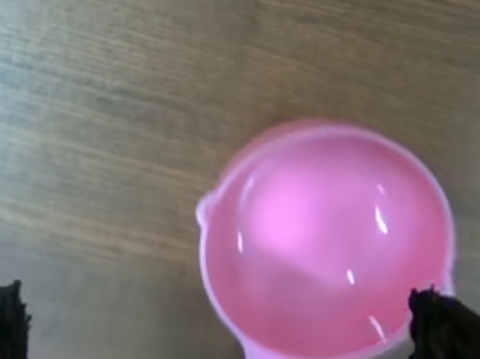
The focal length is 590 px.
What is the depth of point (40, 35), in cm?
19.8
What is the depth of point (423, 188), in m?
0.170
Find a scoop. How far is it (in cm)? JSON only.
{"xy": [325, 242], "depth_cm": 20.1}
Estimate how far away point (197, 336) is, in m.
0.202
